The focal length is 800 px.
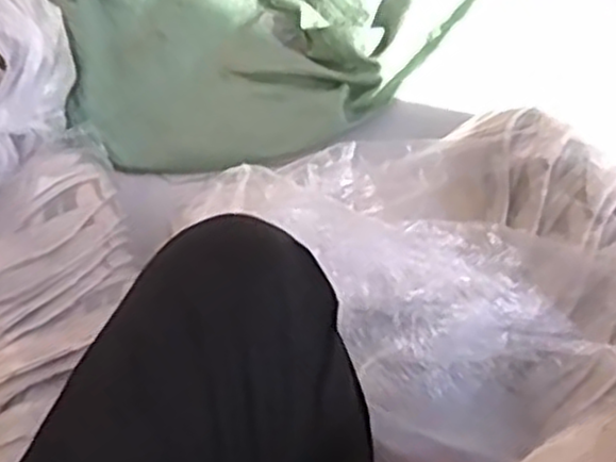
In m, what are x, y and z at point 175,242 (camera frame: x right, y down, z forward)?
(-0.080, 0.007, 0.492)

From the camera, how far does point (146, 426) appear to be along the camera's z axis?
0.426 m

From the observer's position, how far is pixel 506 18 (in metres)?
1.049

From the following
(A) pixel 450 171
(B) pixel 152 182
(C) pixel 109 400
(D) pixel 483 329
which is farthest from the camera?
(B) pixel 152 182

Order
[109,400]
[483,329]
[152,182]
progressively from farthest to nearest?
[152,182] > [483,329] > [109,400]

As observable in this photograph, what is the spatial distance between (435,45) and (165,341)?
687 mm

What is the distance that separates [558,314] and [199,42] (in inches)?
23.56

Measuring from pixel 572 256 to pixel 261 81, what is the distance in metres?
0.467

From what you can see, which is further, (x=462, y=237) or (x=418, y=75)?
(x=418, y=75)

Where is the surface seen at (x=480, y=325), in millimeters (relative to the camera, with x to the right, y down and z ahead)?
(152, 83, 692)

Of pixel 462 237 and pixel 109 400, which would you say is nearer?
pixel 109 400

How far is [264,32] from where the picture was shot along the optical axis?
1.050 metres

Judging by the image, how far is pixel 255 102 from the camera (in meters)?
1.014

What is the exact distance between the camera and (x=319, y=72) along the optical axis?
0.988m

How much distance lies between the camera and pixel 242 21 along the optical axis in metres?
1.073

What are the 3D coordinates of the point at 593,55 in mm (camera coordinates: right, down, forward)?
(373, -229, 1024)

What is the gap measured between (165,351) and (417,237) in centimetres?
33.2

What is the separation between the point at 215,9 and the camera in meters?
1.083

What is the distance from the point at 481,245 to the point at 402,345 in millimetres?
138

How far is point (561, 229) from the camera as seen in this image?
2.504 feet

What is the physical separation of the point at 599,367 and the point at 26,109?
2.075ft

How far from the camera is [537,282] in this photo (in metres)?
0.769

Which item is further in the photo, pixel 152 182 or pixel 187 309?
pixel 152 182
